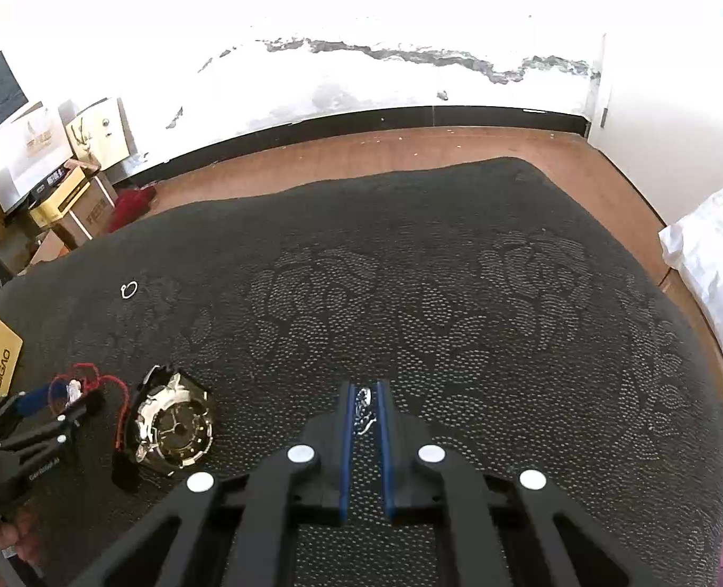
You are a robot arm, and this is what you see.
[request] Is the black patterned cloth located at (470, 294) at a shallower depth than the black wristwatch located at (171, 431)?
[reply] no
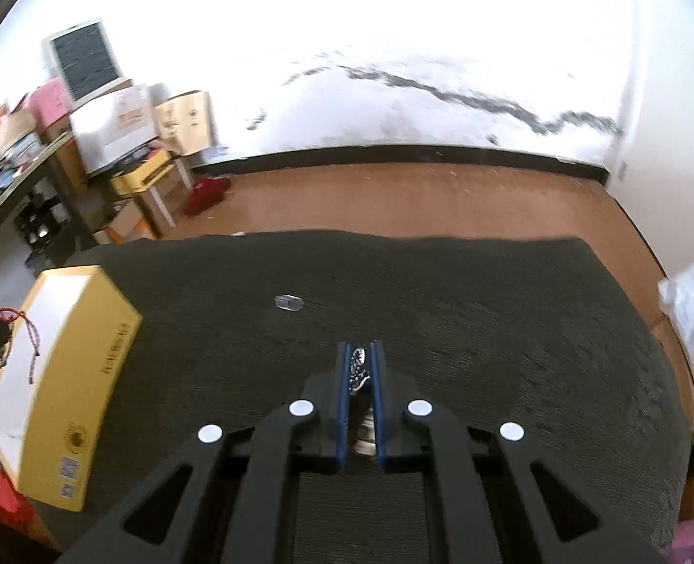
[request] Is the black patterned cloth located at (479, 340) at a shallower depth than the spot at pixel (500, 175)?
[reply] yes
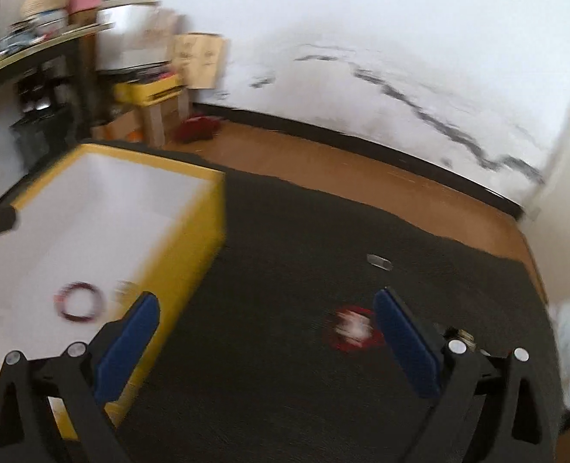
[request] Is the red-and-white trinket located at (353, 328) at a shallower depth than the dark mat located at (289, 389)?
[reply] no
